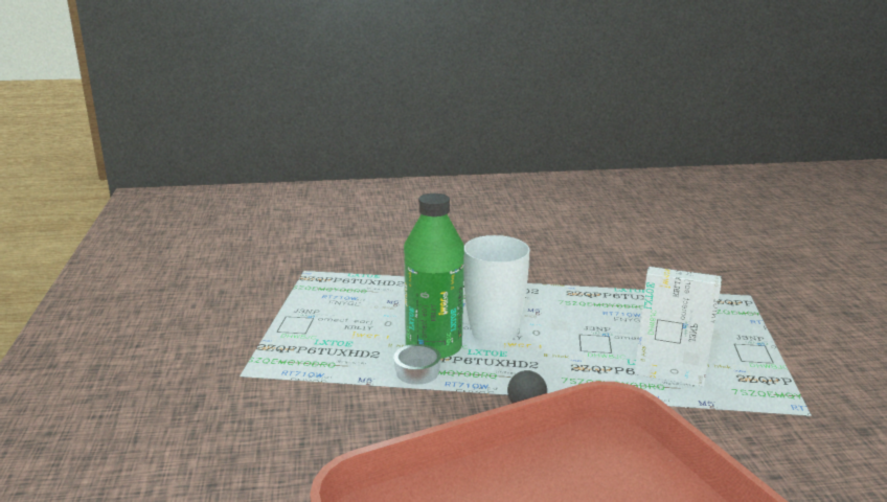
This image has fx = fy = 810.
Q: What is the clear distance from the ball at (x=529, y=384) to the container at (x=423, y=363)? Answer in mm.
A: 75
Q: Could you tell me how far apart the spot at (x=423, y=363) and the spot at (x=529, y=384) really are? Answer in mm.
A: 127
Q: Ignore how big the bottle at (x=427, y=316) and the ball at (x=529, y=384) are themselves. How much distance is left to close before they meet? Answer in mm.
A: 93
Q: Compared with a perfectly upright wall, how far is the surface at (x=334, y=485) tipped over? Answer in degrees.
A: 0
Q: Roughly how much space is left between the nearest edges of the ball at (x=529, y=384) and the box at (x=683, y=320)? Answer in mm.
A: 106
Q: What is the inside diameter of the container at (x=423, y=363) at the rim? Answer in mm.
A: 38
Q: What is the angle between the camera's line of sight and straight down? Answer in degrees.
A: 65
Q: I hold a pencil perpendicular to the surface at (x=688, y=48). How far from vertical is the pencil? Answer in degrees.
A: 90
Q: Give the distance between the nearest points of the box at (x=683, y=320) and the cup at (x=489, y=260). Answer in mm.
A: 120
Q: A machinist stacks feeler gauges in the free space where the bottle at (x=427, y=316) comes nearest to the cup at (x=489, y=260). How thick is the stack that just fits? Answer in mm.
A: 5
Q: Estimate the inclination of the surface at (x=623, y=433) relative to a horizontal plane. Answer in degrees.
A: 0
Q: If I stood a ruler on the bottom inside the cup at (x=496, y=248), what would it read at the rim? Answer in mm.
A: 96
